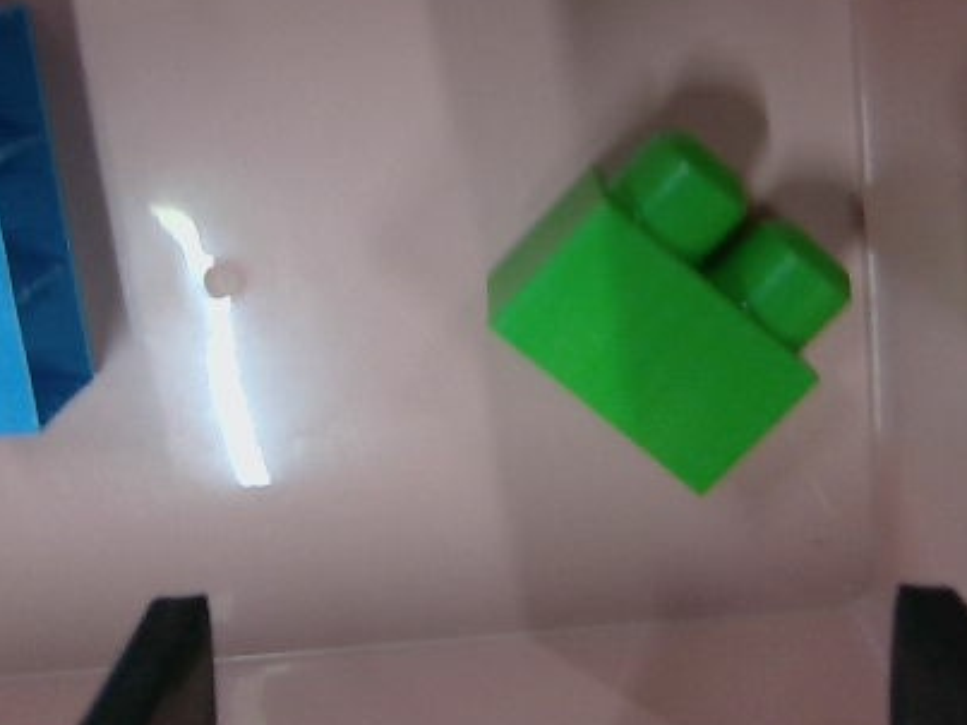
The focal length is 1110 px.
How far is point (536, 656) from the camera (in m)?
0.288
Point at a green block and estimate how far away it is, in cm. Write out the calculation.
Position in the image: (663, 346)
Opposite edges: (558, 206), (793, 404)
Size in the image = √((793 − 558)² + (404 − 206)²) = 307 px
Physical size ≈ 6.6 cm
Distance from the camera = focal length × physical size / size in the image = 1110 × 6.6 / 307 = 23.9 cm
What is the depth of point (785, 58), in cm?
24.8
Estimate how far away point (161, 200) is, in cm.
26.4
